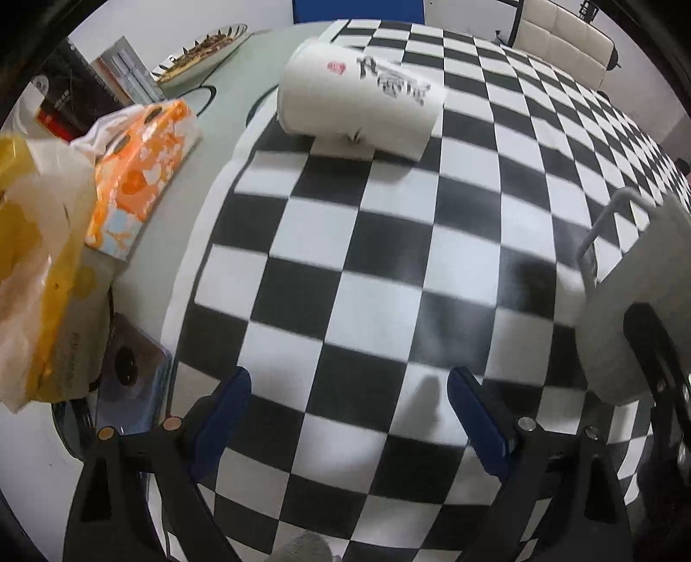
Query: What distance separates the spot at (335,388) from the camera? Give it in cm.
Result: The depth is 13 centimeters.
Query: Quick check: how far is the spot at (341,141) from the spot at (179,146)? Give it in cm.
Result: roughly 14 centimeters
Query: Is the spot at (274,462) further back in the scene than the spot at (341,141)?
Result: no
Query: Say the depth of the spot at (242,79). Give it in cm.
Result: Somewhere near 21 centimeters.
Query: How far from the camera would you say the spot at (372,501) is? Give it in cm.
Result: That's 11 centimeters.
